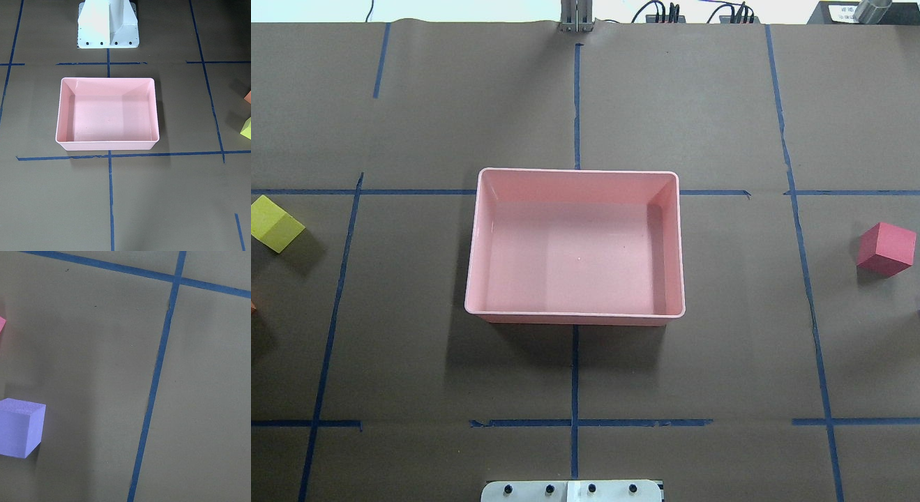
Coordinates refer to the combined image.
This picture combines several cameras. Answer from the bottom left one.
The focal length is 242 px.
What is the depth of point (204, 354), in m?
0.363
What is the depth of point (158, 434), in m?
0.376
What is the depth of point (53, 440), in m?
0.376
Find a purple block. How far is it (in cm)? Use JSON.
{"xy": [11, 427], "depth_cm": 31.3}
